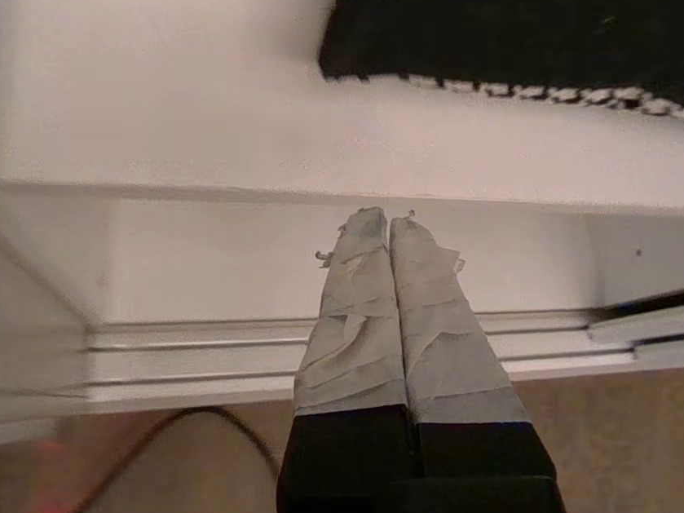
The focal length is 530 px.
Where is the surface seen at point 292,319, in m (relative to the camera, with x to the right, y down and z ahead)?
(-0.069, 0.087, 0.737)

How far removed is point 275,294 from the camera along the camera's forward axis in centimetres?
73.8

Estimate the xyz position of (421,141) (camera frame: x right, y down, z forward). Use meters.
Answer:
(0.047, -0.069, 0.316)

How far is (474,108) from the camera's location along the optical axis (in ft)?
1.10

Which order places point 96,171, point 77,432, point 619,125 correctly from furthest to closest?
point 77,432 → point 619,125 → point 96,171

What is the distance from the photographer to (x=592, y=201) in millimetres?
343

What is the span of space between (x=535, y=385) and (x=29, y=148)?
86.0 cm

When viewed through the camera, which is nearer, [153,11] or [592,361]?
[153,11]

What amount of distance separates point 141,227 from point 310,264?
0.24m

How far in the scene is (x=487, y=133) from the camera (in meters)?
0.33

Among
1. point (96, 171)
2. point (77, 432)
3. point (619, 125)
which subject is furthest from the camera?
point (77, 432)

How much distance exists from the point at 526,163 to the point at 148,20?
0.787ft

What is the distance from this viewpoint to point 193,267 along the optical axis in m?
0.71

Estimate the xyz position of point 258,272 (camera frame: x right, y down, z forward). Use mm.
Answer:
(-116, 23, 739)

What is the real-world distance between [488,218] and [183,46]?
26.89 inches

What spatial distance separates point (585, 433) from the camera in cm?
91.0

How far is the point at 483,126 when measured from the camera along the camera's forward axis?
1.095ft

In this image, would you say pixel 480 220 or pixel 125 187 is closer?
pixel 125 187

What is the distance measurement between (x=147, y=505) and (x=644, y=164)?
0.68 m

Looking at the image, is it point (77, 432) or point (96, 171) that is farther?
point (77, 432)

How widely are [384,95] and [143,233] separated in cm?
48.7

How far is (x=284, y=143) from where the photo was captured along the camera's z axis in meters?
0.29

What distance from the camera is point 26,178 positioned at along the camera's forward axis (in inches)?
9.69
